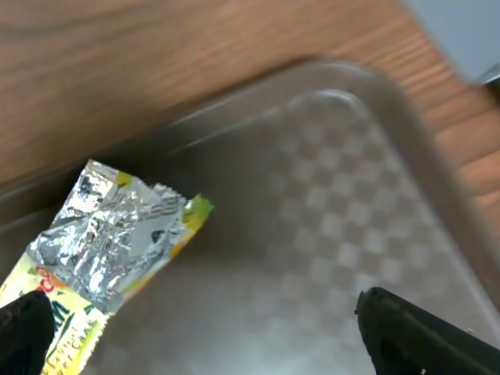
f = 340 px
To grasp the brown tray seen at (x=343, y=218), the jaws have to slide right.
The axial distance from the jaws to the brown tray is 92 mm.
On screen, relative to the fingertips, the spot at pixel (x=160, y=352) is lower.
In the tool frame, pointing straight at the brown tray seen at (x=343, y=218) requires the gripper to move down.
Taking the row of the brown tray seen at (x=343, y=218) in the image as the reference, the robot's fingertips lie below it.
